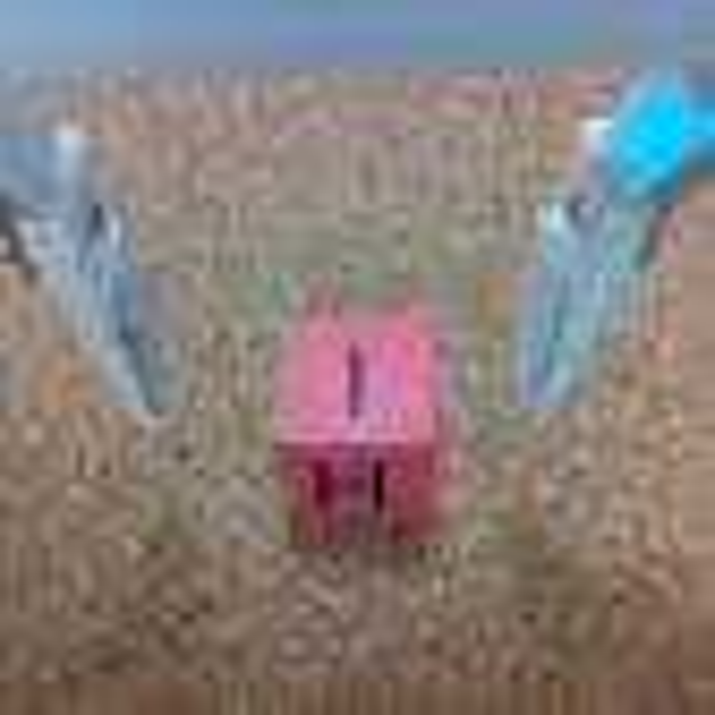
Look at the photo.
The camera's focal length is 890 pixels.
Question: What's the depth to the pink block at (353, 429)? [cm] Number only.
Answer: 19.2

Question: Which of these two is further from the camera: pixel (361, 208), pixel (268, 574)?
Answer: pixel (361, 208)

Question: How far apart, point to point, are pixel (676, 472) and pixel (148, 183)? [cm] Number only.
Answer: 18.4

Question: Could you work out the distance between the pink block at (353, 429) and pixel (268, 574)? [cm] Number only.
Answer: 4.5

Question: Looking at this photo, would you say pixel (463, 531) is nearer to the camera than pixel (148, 183)? Return a boolean.
Answer: True

Question: Tell me the distance between the camera and pixel (574, 651). [cm] Number only.
Answer: 20.0

